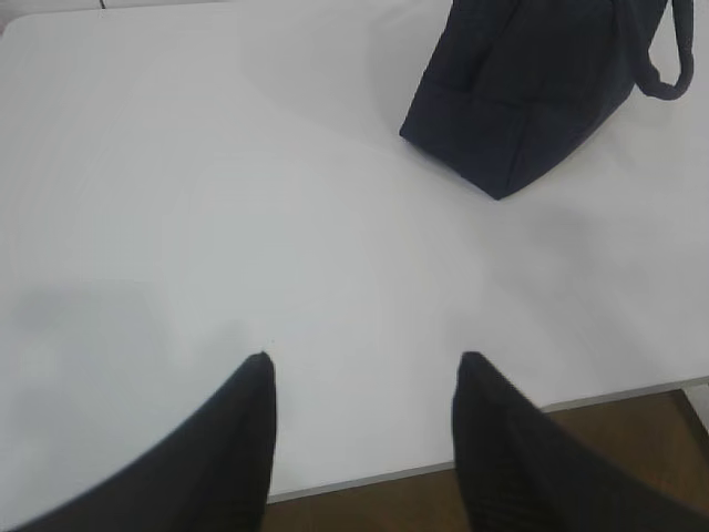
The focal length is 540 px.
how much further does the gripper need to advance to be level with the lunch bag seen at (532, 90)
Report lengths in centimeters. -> 35.9 centimeters.
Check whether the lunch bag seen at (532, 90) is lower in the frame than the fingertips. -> Nope.
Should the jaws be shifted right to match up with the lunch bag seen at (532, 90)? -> Yep.
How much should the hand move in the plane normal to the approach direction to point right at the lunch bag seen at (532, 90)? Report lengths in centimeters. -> Right: 13.9 centimeters; up: 3.3 centimeters.
